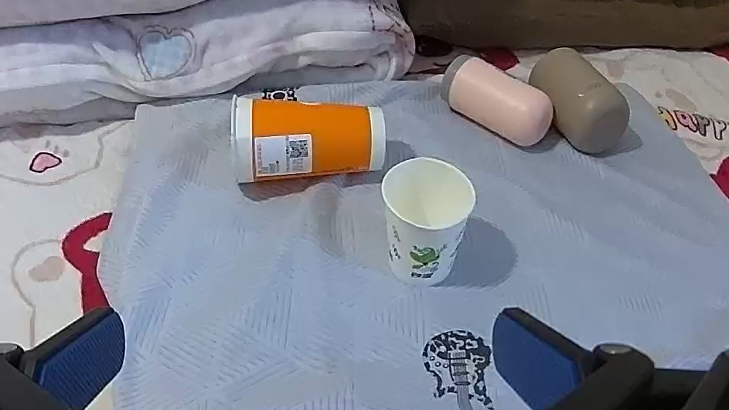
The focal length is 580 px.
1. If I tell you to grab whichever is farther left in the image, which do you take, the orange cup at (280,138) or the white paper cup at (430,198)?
the orange cup
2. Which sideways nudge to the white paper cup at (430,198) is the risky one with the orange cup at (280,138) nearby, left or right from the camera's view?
left
